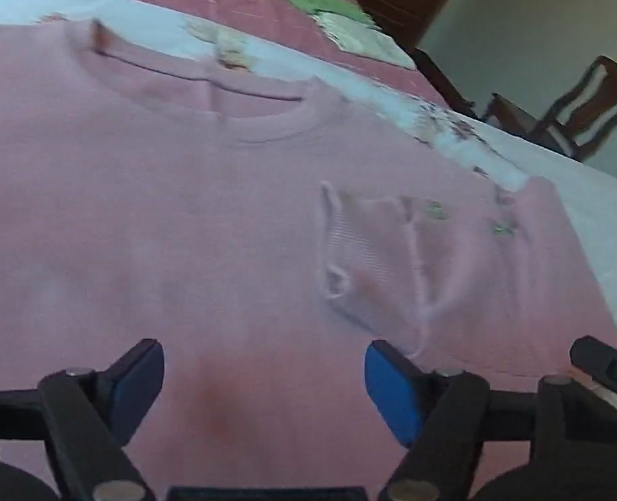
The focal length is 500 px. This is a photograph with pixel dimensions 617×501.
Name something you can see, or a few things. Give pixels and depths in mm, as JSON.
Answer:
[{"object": "pink knit sweater", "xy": [13, 207], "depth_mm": 179}]

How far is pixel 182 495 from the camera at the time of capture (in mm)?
59

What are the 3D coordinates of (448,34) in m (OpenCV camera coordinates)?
(1.006, -1.501, 3.205)

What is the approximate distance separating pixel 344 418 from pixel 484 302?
0.144 meters

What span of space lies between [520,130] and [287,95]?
222.5 cm

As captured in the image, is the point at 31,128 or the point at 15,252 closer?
the point at 15,252

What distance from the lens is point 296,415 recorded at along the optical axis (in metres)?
0.189

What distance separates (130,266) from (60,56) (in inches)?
5.97

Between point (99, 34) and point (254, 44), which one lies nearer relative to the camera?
point (99, 34)

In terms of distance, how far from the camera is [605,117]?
2.170 metres

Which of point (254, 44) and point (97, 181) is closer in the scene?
point (97, 181)

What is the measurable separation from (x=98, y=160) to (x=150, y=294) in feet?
0.249

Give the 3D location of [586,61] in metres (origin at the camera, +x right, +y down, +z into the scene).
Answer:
(1.524, -0.995, 2.272)

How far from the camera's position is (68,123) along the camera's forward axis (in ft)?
0.736

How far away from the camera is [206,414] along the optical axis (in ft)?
0.560

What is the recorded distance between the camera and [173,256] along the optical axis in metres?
0.209

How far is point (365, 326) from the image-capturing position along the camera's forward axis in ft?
0.787

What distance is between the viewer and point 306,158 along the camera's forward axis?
306mm
